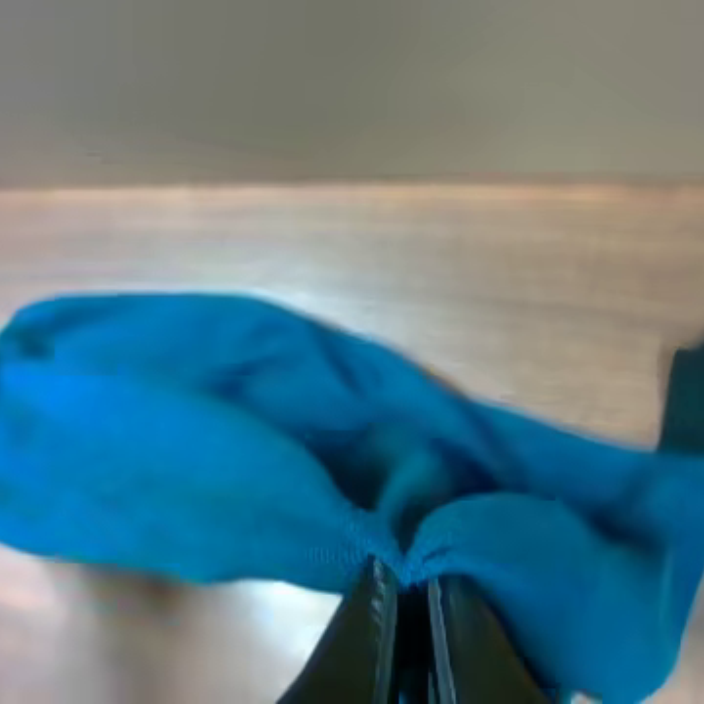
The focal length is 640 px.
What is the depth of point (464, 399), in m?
0.429
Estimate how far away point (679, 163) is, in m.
0.412
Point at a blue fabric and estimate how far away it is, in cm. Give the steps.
Location: (137, 442)
Edge pixels: (232, 577), (296, 315)
Apparent size = √((296 - 232)² + (577 - 315)²) = 270 px
Actual size ≈ 18.8 cm
Depth = focal length · actual size / apparent size = 640 · 18.8 / 270 = 44.6 cm
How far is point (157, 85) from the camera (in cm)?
42.8
